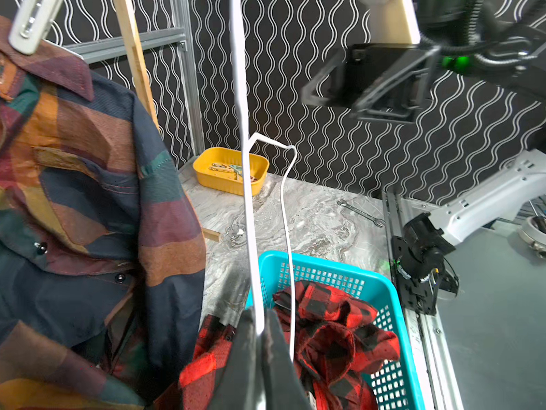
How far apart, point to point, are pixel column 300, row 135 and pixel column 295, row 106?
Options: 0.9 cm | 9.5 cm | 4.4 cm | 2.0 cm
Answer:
9.5 cm
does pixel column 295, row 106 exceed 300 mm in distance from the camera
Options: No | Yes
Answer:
Yes
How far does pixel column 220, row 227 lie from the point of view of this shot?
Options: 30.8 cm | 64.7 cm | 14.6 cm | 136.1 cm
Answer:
64.7 cm
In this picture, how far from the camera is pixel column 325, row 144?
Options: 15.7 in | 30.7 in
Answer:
30.7 in
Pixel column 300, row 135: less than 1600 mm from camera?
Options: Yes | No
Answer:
Yes
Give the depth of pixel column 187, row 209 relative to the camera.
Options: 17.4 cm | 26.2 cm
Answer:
26.2 cm
